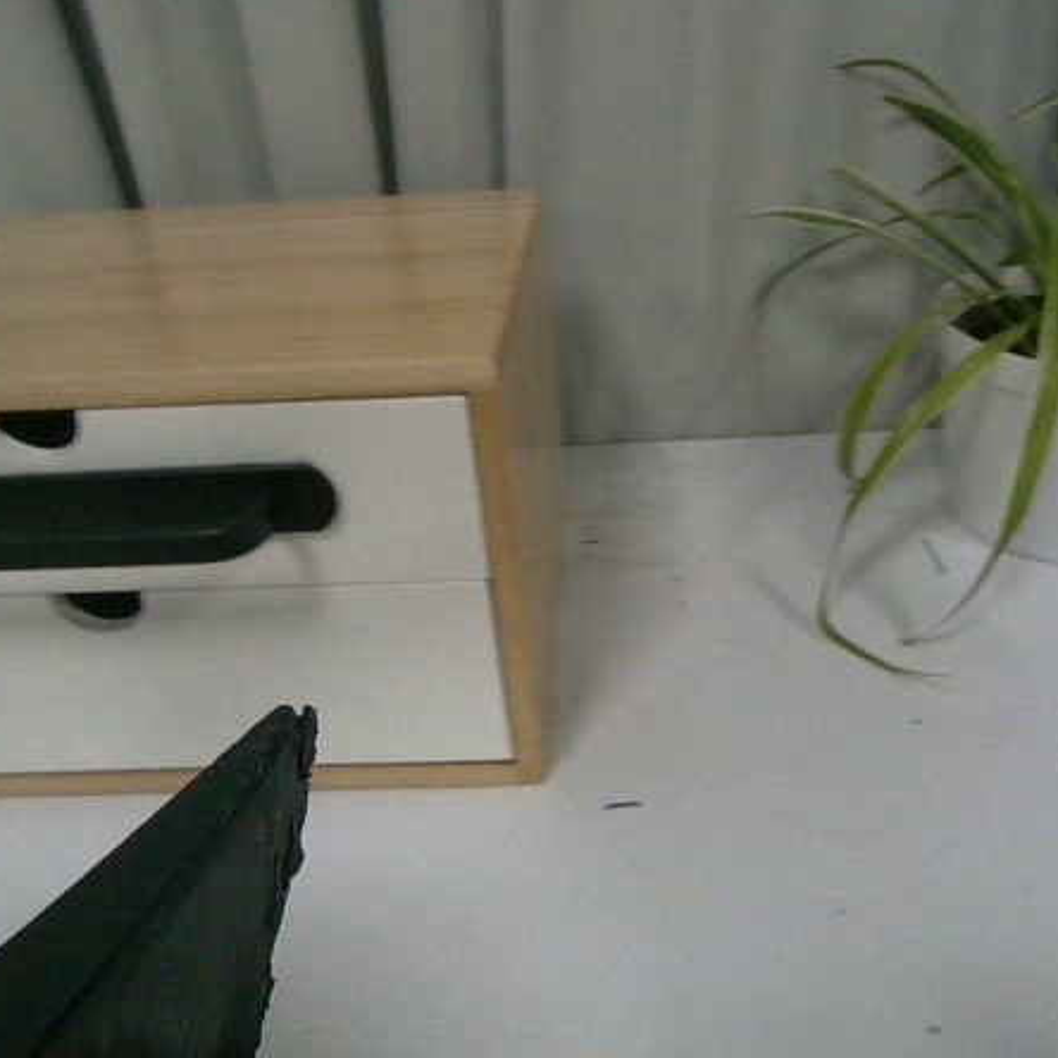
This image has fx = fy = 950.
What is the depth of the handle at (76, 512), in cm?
35.6
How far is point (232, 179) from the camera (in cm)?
59.4
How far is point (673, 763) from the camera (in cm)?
45.0
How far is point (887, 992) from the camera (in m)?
0.349
